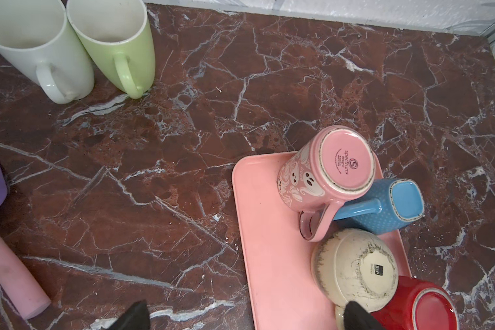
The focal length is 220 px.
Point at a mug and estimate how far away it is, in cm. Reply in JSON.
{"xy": [22, 24], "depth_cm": 26.1}
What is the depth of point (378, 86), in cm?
45.4
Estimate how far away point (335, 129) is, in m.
0.258
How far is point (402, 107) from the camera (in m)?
0.455
